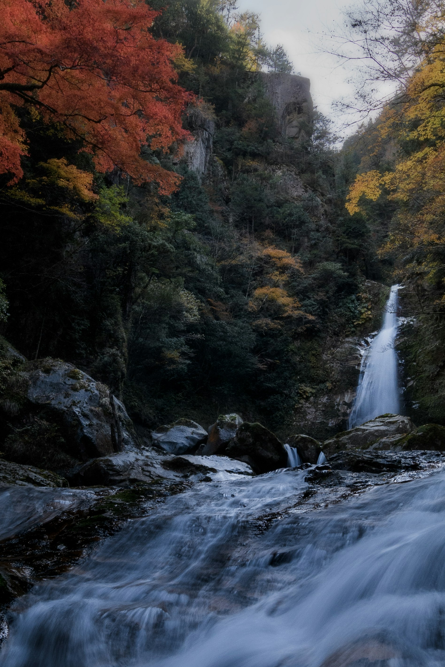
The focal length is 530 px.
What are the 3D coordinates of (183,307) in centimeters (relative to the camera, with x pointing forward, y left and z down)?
(2022, 147, -76)

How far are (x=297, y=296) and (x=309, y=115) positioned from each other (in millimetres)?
19782

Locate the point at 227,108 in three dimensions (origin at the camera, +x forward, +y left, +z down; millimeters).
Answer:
(36567, -325, -13640)

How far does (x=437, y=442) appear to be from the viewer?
10.2 meters

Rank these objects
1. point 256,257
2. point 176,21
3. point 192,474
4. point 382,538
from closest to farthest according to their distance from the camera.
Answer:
point 382,538
point 192,474
point 256,257
point 176,21

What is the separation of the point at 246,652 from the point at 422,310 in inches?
674

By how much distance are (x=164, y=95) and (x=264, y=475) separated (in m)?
6.04

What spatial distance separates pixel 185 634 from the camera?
3.46m

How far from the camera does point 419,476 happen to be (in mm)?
6811

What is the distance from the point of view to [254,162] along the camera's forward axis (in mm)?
35048

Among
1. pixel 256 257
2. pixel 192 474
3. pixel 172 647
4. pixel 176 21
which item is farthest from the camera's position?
pixel 176 21

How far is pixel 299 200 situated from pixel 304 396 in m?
13.8

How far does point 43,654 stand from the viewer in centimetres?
301

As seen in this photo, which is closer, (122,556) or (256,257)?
(122,556)

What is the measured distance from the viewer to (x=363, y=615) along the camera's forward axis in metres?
3.30

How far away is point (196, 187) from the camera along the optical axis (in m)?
25.9

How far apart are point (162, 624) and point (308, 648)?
3.56ft

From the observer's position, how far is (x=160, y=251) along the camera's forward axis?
18055mm

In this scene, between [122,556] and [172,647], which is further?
[122,556]

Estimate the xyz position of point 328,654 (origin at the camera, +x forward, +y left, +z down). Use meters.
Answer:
(2.80, -0.63, 1.89)

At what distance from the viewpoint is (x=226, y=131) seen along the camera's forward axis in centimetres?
3500

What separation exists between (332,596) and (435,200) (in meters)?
14.6

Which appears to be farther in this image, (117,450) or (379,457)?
(117,450)
